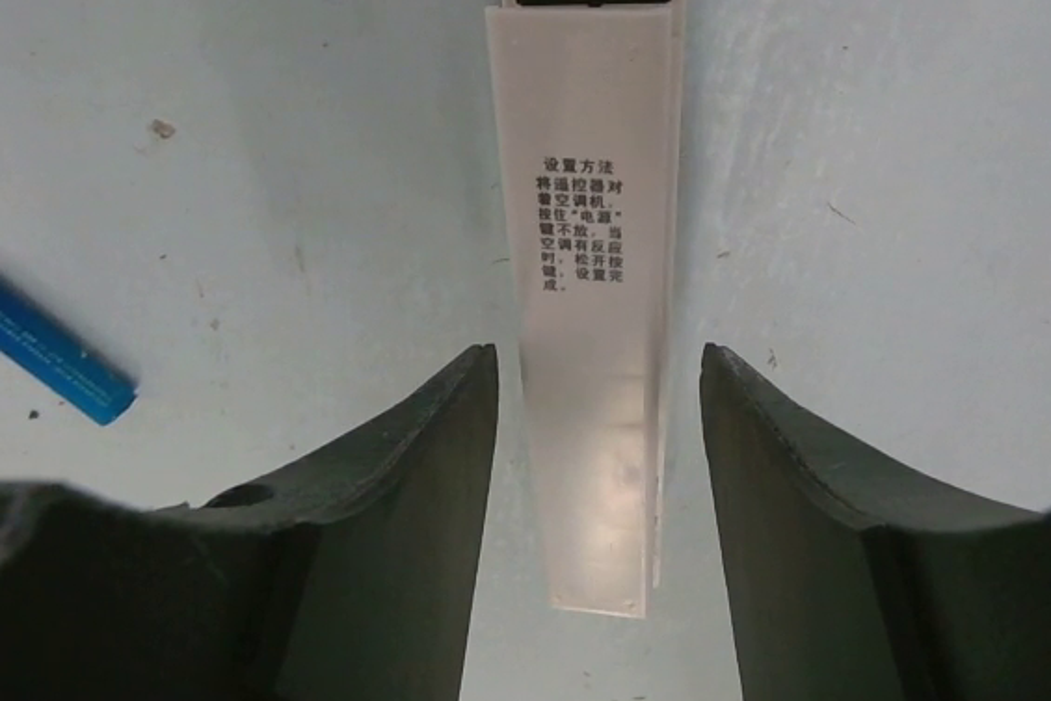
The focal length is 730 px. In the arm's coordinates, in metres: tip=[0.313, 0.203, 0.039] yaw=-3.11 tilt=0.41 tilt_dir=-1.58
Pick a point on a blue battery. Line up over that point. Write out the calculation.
Blue battery: pixel (34, 341)
Spot straight below the gripper: (597, 362)
Gap right in the picture ≈ -0.130 m
Gap up in the picture ≈ -0.005 m, ignoring height (the point only appears above the landing spot because of the viewpoint)
Picture right, in the arm's axes = (cos(yaw), sin(yaw)) = (cos(-3.11), sin(-3.11)) = (-1.000, -0.032)
Picture up, in the arm's axes = (-sin(yaw), cos(yaw)) = (0.032, -1.000)
Move = gap right × picture right + gap up × picture up = -0.130 × (-1.000, -0.032) + (-0.005) × (0.032, -1.000) = (0.130, 0.009) m
Target = tip + move = (0.313, 0.203) + (0.130, 0.009) = (0.443, 0.212) m
Length of the move = √(0.130² + 0.009²) = 0.130 m
Already lined up (within 0.02 m)? 0.130 ≥ 0.02, so no
